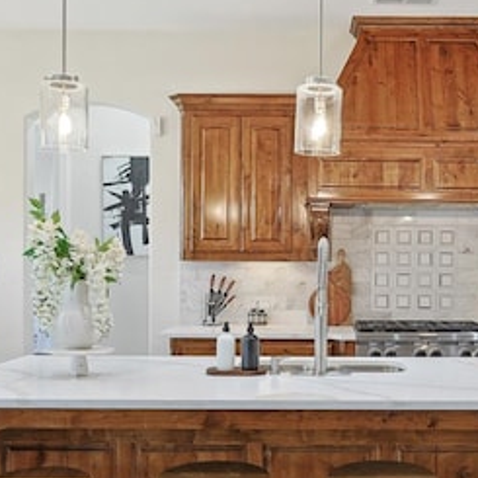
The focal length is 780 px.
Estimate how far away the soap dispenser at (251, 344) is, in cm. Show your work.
Endpoints: (250, 322), (250, 372)
Actual size ≈ 18.9 cm
Size in pixels = 372 − 322 = 50 px
Distance = focal length × actual size / size in pixels = 780 × 18.9 / 50 = 294.8 cm
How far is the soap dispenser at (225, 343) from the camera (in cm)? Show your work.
Endpoints: (226, 322), (225, 371)
Actual size ≈ 18.7 cm
Size in pixels = √((226 − 225)² + (371 − 322)²) = 49 px
Distance = focal length × actual size / size in pixels = 780 × 18.7 / 49 = 297.7 cm
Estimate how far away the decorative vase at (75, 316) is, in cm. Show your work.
Endpoints: (74, 283), (81, 350)
Actual size ≈ 23.4 cm
Size in pixels = √((81 − 74)² + (350 − 283)²) = 67 px
Distance = focal length × actual size / size in pixels = 780 × 23.4 / 67 = 272.4 cm
